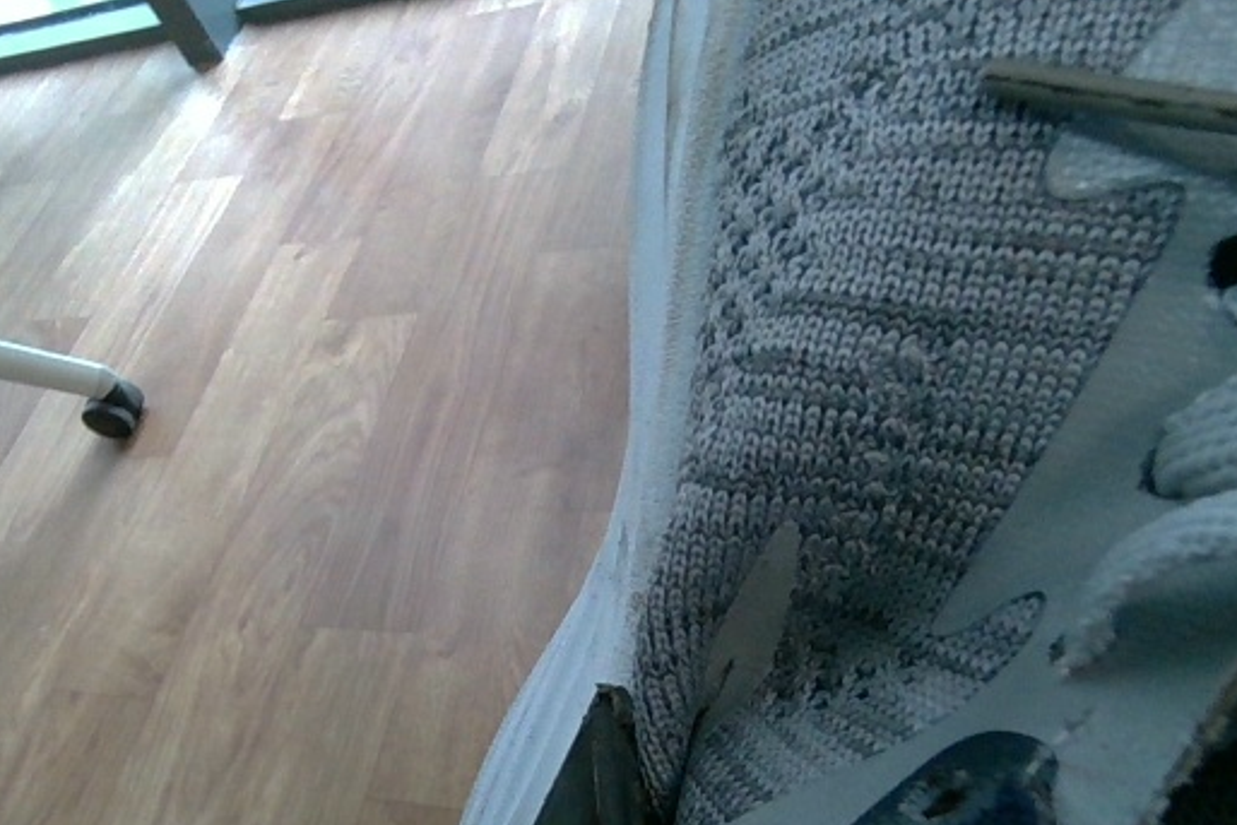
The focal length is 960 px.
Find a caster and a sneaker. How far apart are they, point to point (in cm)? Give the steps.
Caster: at (114, 417), depth ≈ 95.6 cm
Sneaker: at (963, 612), depth ≈ 7.8 cm
Gap in the image plane ≈ 49.9 cm
Depth gap = 95.6 - 7.8 = 87.8 cm
Total distance = sqrt(gap in the image plane^2 + depth gap^2) = sqrt(49.9^2 + 87.8^2) = 101.0 cm
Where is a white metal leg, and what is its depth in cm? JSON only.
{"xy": [70, 381], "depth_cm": 93.7}
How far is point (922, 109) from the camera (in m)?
0.078
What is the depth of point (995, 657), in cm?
7.4
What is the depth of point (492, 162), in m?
1.012
